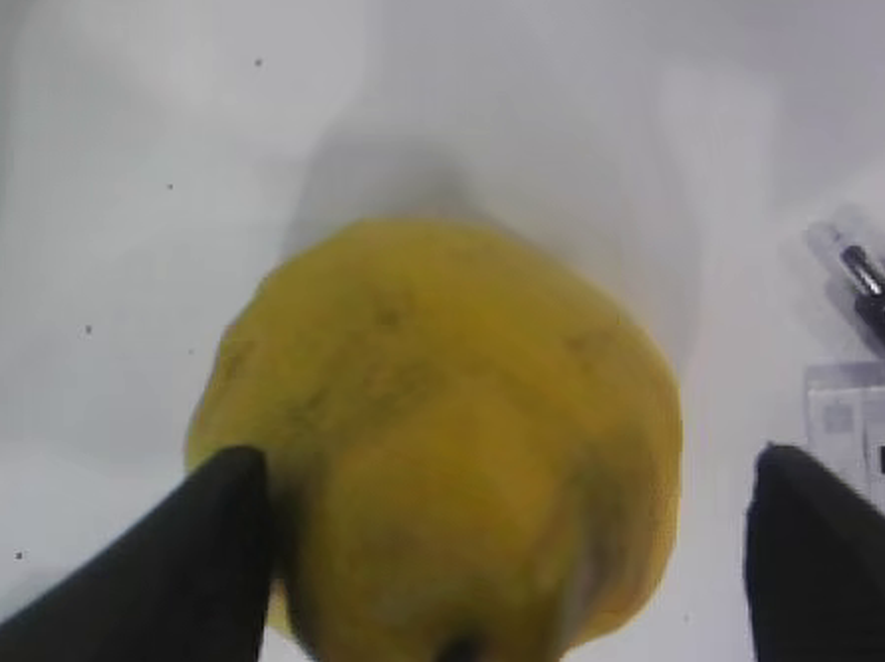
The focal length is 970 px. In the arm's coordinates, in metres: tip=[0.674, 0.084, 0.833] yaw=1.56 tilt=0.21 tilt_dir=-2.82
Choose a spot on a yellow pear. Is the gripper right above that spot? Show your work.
Yellow pear: pixel (461, 417)
Going straight down, the gripper lands at: (509, 517)
Offset right in the picture ≈ -0.005 m
Offset up in the picture ≈ 0.016 m
Picture right, in the arm's axes = (cos(yaw), sin(yaw)) = (cos(1.56), sin(1.56)) = (0.011, 1.000)
Picture up, in the arm's axes = (-sin(yaw), cos(yaw)) = (-1.000, 0.011)
Move = offset right · picture right + offset up · picture up = -0.005 · (0.011, 1.000) + 0.016 · (-1.000, 0.011) = (-0.016, -0.005) m
Goal = tip + move = (0.674, 0.084) + (-0.016, -0.005) = (0.658, 0.079) m
Length of the move = √((-0.016)² + (-0.005)²) = 0.017 m
Lined up (within 0.02 m)? 0.017 < 0.02, so yes
